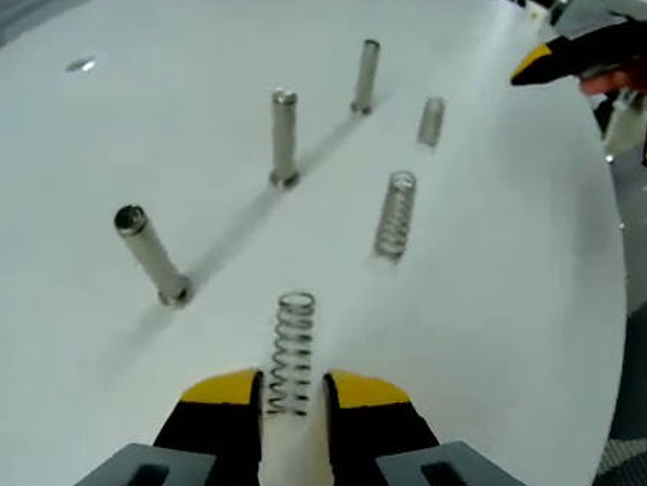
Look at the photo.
<question>With a gradient filter shading the lower part of the frame, which of the spring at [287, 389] or the metal pin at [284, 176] receives heavier shading?</question>
<answer>the spring</answer>
<question>Suppose scene points in front of the lens get negative z values. Which object's z is the minimum of the two, the spring or the metal pin?</question>
<answer>the metal pin</answer>
<question>A graduated filter darkens the photo progressively toward its bottom edge. Which of the spring or the metal pin gets darkened more?</question>
<answer>the spring</answer>
